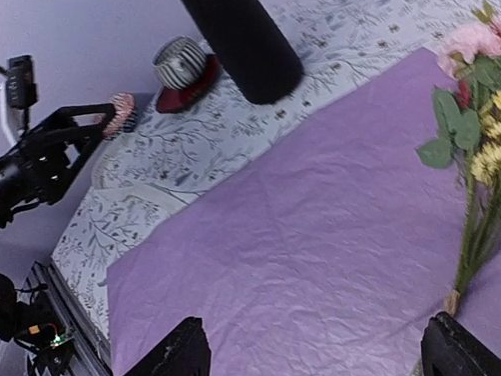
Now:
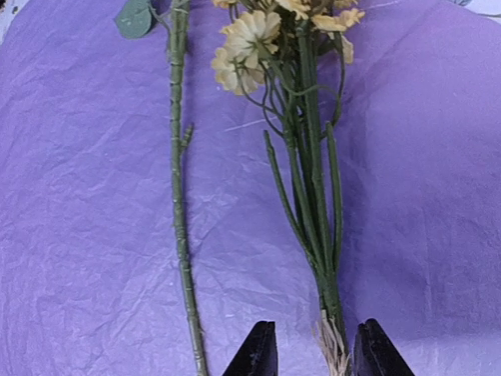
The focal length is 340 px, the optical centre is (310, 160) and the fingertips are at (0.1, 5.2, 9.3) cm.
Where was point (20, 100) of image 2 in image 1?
[320, 174]
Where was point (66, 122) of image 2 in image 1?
[368, 203]
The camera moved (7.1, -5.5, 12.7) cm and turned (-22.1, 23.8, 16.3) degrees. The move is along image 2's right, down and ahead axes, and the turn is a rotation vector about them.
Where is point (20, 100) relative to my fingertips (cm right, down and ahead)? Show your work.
Same point in image 1: (320, 174)
Lens distortion: too large to triangulate
Depth by eye ~ 19.2 cm
Right of the camera ~ -22.3 cm
Down from the camera ~ -4.6 cm
Offset = (right, down, depth) - fingertips = (-22.3, -4.6, 19.2) - (0.1, 5.2, 9.3) = (-22.4, -9.8, 9.9) cm
Would closing now pinch that exact spot? no
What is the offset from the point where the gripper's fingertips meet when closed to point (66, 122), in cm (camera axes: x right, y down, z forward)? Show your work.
Same point in image 1: (368, 203)
Lens distortion: too large to triangulate
Depth by eye ~ 17.8 cm
Right of the camera ~ -15.6 cm
Down from the camera ~ -2.4 cm
Offset = (right, down, depth) - fingertips = (-15.6, -2.4, 17.8) - (0.1, 5.2, 9.3) = (-15.7, -7.6, 8.5) cm
Would closing now pinch that exact spot? no
